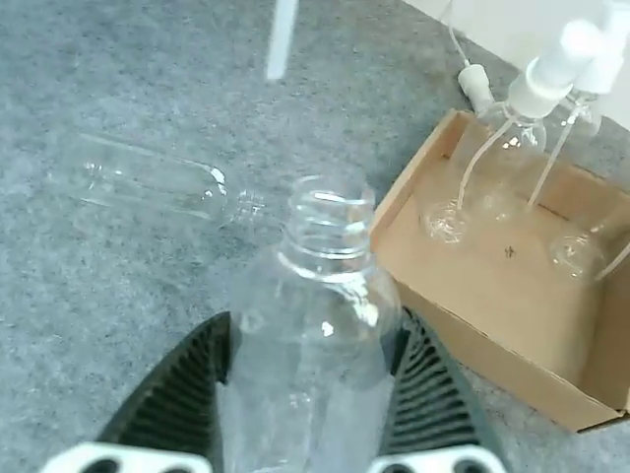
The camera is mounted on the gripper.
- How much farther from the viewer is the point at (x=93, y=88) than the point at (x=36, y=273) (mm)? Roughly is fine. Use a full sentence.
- The distance from the camera to the point at (x=93, y=88) exceeds that to the point at (x=36, y=273) by 88 millimetres.
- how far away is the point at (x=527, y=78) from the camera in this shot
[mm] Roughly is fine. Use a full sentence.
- Looking through the camera, the point at (x=527, y=78) is about 200 millimetres away.
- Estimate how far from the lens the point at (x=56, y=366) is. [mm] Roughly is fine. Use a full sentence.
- Along the camera's viewing axis, the point at (x=56, y=366) is 216 millimetres out.
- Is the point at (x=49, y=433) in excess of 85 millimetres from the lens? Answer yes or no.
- Yes
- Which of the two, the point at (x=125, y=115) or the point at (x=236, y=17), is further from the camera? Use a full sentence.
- Of the point at (x=125, y=115) and the point at (x=236, y=17), the camera is farther from the point at (x=236, y=17).
